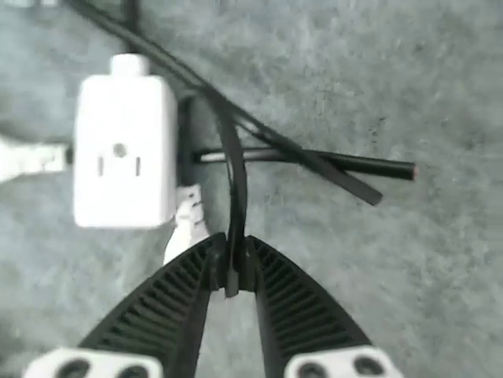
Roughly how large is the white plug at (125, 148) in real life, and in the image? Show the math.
True size ≈ 5.8 cm
Edges: (125, 53), (125, 227)
Apparent size = 227 − 53 = 174 px
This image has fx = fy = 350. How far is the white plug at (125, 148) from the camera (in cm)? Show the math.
Distance from the camera = focal length × true size ÷ apparent size = 350 × 5.8 ÷ 174 = 11.7 cm
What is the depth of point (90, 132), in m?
0.117
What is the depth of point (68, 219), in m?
0.146
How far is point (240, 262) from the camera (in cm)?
12.4
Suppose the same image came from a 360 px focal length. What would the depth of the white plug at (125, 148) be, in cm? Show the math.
Distance from the camera = focal length × true size ÷ apparent size = 360 × 5.8 ÷ 174 = 12.0 cm
